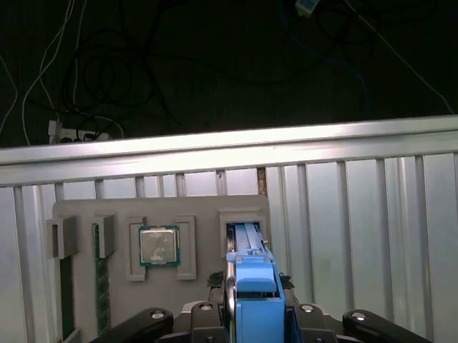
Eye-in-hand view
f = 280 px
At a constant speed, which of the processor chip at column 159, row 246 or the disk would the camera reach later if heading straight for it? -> The processor chip
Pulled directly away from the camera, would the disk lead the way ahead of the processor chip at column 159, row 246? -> No
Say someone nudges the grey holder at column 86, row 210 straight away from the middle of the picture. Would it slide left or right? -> Left
